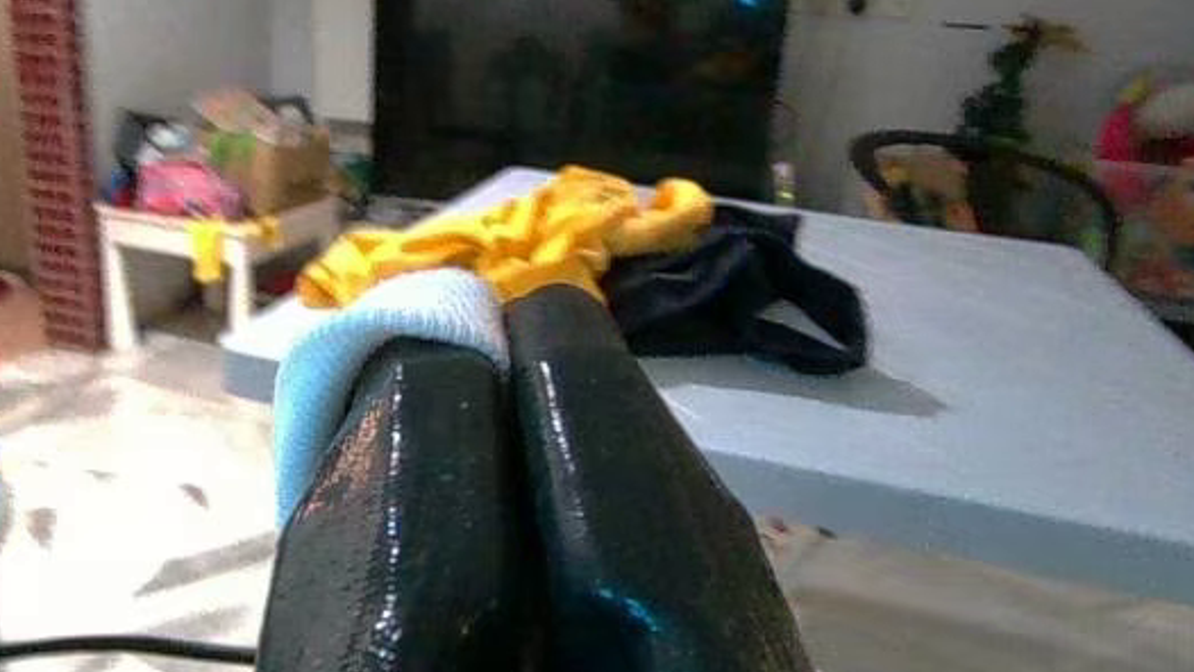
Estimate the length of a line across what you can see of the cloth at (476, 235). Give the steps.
Physical size: about 35.6 cm
Endpoints: (339, 240), (702, 227)
Size in pixels = sqrt((702 - 339)^2 + (240 - 227)^2) = 363 px
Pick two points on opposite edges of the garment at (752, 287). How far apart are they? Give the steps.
Physical size: about 20.5 cm
Endpoints: (608, 271), (858, 300)
Size in pixels = sqrt((858 - 608)^2 + (300 - 271)^2) = 252 px
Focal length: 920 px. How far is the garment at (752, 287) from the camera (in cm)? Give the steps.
Depth = focal length * physical size / size in pixels = 920 * 20.5 / 252 = 74.8 cm
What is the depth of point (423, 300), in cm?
7.9
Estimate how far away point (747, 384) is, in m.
0.72
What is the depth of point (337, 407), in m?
0.08
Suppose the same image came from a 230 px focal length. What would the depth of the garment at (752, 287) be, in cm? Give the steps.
Depth = focal length * physical size / size in pixels = 230 * 20.5 / 252 = 18.7 cm
